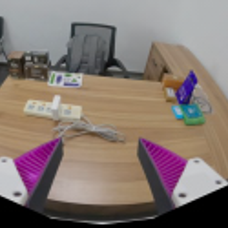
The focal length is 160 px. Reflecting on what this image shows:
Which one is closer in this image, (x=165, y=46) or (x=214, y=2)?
(x=214, y=2)

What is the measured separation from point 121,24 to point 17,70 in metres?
1.403

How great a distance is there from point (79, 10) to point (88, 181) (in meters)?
1.731

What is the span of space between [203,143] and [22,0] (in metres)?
2.177

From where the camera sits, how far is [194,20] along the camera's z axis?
54.83 inches

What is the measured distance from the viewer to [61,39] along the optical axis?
5.682 feet

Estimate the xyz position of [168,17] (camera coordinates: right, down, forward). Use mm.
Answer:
(719, -1164, 1647)

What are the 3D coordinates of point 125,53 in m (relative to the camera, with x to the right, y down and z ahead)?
(0.151, -0.777, 1.976)

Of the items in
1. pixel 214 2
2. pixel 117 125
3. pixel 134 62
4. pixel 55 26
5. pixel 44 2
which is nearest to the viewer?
pixel 117 125

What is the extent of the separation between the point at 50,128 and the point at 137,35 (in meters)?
1.658

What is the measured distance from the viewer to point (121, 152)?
0.640 meters

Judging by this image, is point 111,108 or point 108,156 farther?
point 111,108

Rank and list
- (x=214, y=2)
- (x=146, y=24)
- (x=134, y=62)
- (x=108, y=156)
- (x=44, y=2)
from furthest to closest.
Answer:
(x=134, y=62) → (x=146, y=24) → (x=44, y=2) → (x=214, y=2) → (x=108, y=156)

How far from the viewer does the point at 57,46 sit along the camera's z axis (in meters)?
1.799

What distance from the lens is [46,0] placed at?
1.349 meters

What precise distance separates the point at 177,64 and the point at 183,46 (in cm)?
57.6

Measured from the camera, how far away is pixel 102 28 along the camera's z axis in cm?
126.5

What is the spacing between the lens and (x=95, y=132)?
0.680 m

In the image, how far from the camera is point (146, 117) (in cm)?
79.0

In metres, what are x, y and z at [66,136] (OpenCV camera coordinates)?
(-0.192, 0.096, 0.639)

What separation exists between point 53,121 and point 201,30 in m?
1.601

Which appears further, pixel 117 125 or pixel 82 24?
pixel 82 24

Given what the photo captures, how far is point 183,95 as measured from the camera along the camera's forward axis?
86.4 cm
